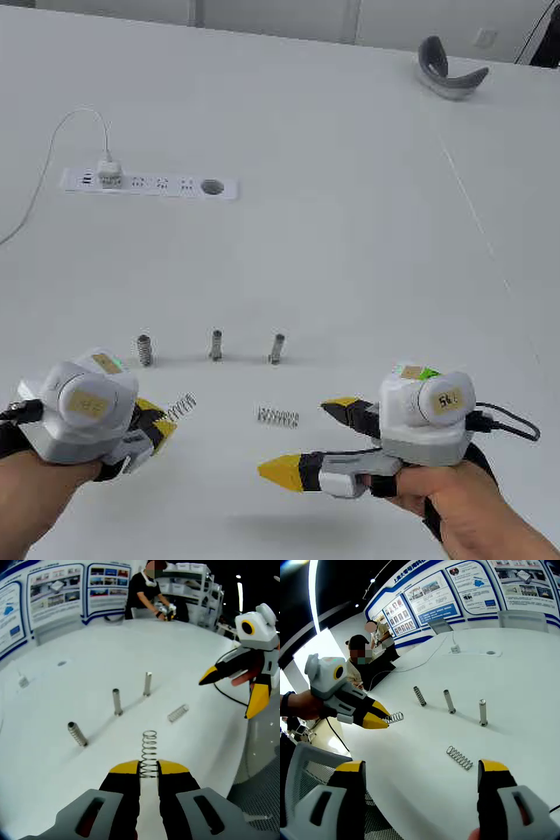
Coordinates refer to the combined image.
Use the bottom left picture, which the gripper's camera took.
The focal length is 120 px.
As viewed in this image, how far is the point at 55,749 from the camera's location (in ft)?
0.56

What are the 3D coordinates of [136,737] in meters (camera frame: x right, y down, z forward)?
(-0.007, 0.064, 0.204)

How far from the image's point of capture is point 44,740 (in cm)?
18.0

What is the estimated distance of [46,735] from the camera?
0.19 metres

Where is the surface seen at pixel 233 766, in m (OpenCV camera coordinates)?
(0.171, 0.122, 0.154)

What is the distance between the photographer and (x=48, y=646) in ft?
1.86

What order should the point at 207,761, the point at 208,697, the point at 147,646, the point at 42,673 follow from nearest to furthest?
the point at 207,761
the point at 208,697
the point at 42,673
the point at 147,646

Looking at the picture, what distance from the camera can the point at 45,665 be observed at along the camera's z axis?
390 millimetres

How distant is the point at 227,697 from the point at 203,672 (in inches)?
5.07

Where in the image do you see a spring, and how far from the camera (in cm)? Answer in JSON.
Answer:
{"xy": [149, 748], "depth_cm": 18.6}

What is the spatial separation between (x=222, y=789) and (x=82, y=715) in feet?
0.96

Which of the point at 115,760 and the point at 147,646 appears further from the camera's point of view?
the point at 147,646

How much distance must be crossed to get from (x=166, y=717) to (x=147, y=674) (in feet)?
0.30

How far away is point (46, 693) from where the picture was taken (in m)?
0.27

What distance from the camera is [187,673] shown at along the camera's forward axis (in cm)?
35.5

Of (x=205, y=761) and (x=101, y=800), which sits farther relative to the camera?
(x=205, y=761)

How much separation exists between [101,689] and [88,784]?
0.21m

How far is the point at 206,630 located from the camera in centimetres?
113.3
